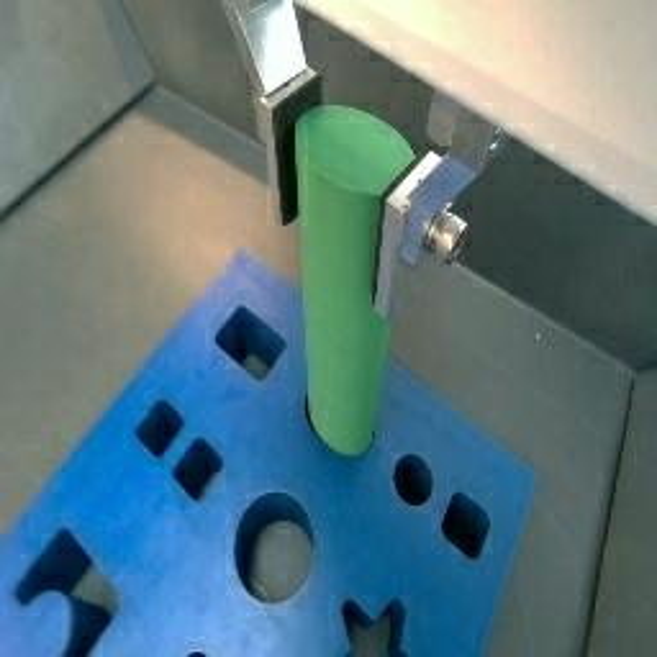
Given the spot at pixel (504, 173) and the spot at pixel (219, 363), return the one closer to the camera.
The spot at pixel (219, 363).
Is the spot at pixel (234, 417) less than 0.1 m from the camera?
No.
Compute the depth of the spot at pixel (160, 442) in camera coordinates.
0.267 m.
Tell me whether the spot at pixel (406, 414) is closer to the camera than the spot at pixel (60, 409).
Yes.
Let me know the depth of the spot at pixel (216, 327).
0.272 m.
